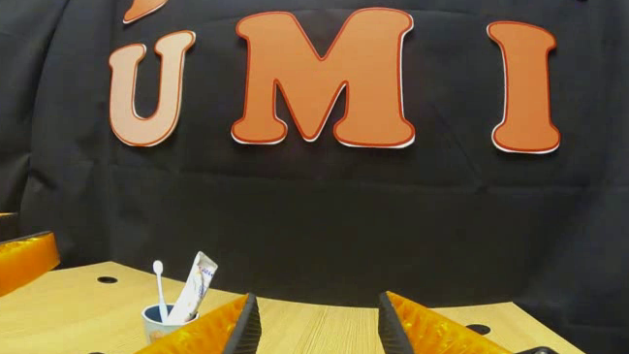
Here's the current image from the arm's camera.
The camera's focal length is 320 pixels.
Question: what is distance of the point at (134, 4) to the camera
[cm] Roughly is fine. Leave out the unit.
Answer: 61

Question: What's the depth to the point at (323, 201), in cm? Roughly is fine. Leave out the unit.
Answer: 57

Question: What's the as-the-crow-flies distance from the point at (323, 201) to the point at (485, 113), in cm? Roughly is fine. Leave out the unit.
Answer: 35

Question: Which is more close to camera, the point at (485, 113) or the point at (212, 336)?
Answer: point at (212, 336)

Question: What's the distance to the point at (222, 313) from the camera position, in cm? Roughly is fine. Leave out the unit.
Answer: 12

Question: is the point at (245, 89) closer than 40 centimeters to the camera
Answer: no

